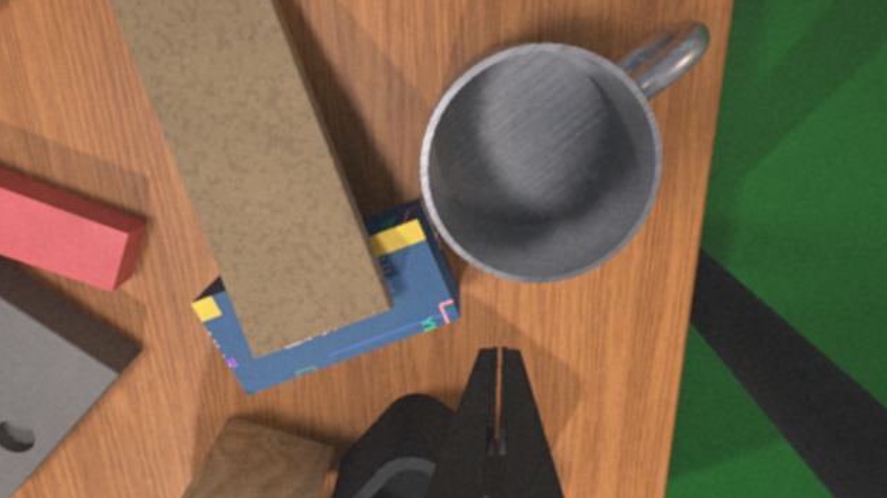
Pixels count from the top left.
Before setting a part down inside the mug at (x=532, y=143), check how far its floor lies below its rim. About 0.051 metres
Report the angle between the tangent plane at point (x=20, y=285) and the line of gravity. About 0°
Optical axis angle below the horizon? About 70°
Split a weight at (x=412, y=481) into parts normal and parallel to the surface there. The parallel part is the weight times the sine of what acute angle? About 0°
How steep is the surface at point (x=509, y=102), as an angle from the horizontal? About 0°
